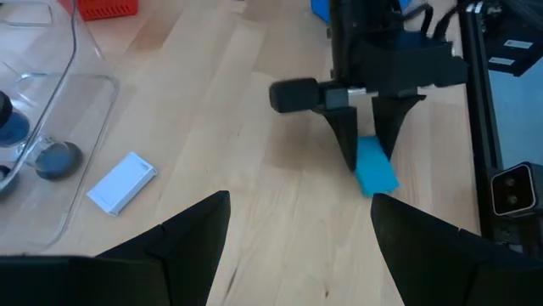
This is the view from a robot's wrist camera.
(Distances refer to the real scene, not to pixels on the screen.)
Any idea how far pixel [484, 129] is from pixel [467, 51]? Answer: Close to 14 cm.
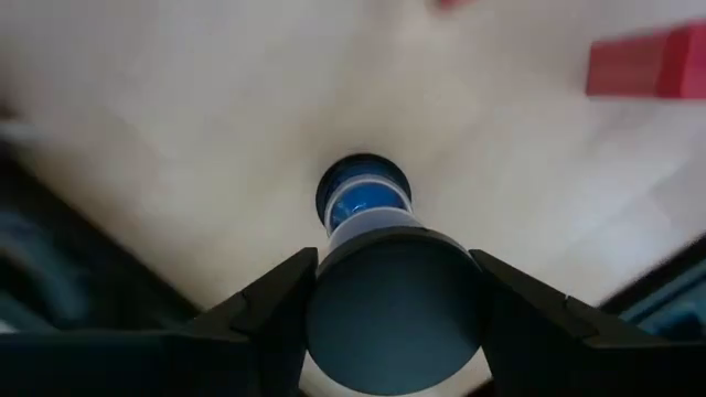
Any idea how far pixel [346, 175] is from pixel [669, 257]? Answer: Close to 20 cm.
